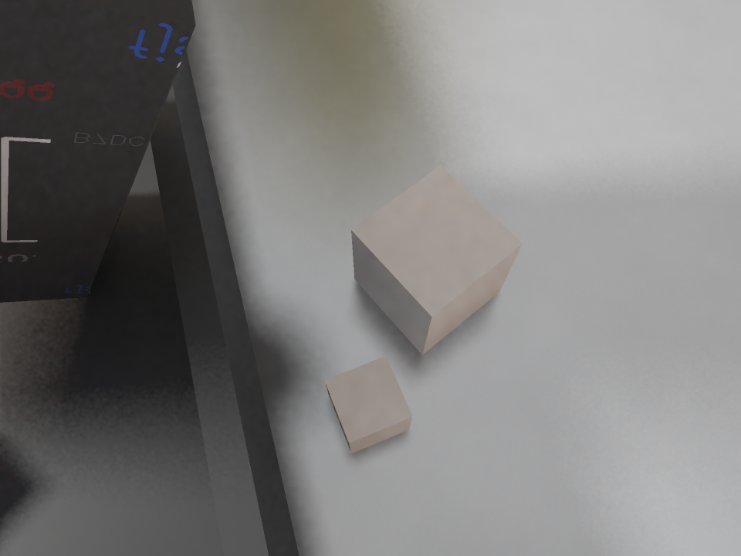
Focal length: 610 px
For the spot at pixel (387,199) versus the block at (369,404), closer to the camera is the block at (369,404).
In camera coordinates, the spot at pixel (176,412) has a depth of 25.5 cm.
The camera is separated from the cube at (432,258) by 23.5 cm.
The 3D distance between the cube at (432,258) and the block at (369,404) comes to 6.1 cm.
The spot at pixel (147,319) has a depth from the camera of 27.2 cm.
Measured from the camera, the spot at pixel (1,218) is 18.6 cm away.
